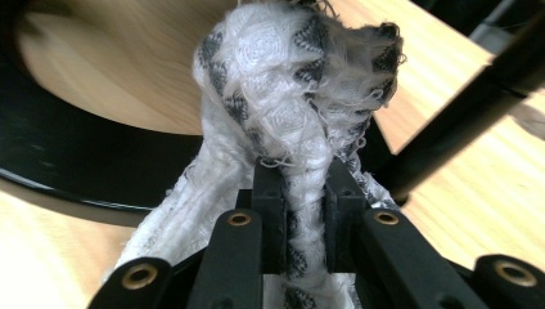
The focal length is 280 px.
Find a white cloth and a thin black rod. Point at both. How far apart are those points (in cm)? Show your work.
White cloth: at (296, 129), depth ≈ 8.0 cm
Thin black rod: at (474, 102), depth ≈ 8.9 cm
Offset in the image plane ≈ 5.9 cm
Depth offset = 8.9 − 8.0 = 0.9 cm
Straight-line distance = √(offset in the image plane² + depth offset²) = √(5.9² + 0.9²) = 6.0 cm
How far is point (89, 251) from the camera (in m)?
0.097
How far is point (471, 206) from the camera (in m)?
0.157
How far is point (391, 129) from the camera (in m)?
0.179
